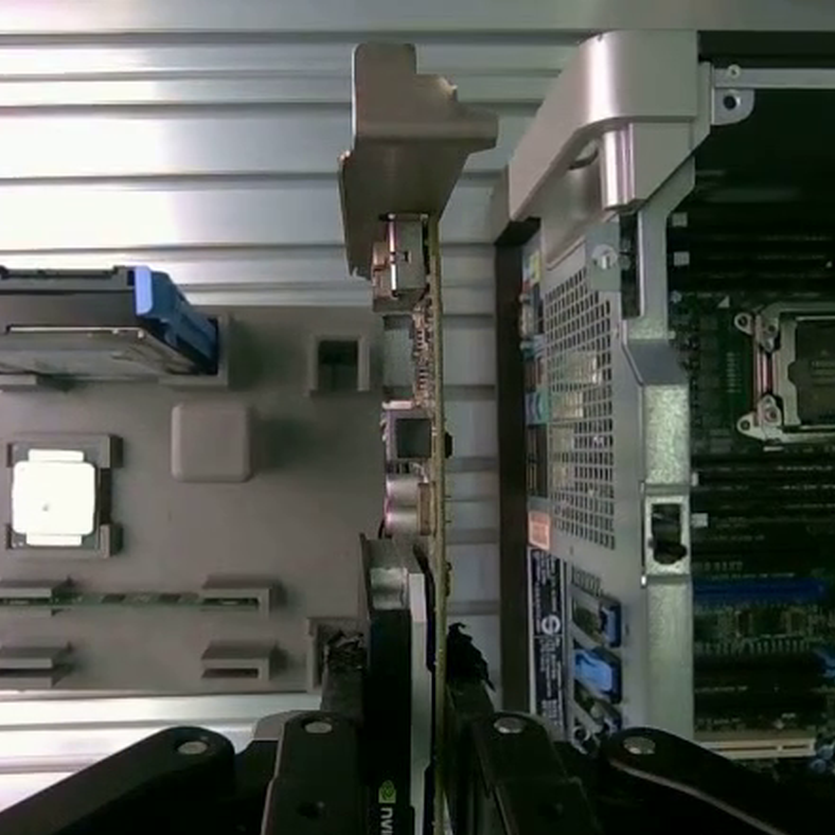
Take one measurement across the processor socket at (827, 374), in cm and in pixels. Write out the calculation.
True span ≈ 7.3 cm
Edges: (825, 304), (829, 440)
Span in the image = √((829 - 825)² + (440 - 304)²) = 136 px
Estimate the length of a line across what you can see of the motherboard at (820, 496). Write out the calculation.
True span ≈ 30.4 cm
Edges: (820, 205), (820, 771)
Span in the image = 771 - 205 = 566 px
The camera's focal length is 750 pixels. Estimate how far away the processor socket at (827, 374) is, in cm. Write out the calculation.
Depth = focal length · true span / span in the image = 750 · 7.3 / 136 = 40.3 cm
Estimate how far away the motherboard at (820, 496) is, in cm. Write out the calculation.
Depth = focal length · true span / span in the image = 750 · 30.4 / 566 = 40.3 cm
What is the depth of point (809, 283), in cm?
39.8
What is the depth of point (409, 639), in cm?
13.8
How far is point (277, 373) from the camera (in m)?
0.404
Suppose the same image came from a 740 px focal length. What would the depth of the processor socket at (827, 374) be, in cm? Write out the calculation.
Depth = focal length · true span / span in the image = 740 · 7.3 / 136 = 39.7 cm
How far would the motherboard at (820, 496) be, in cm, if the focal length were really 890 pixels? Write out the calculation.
Depth = focal length · true span / span in the image = 890 · 30.4 / 566 = 47.8 cm
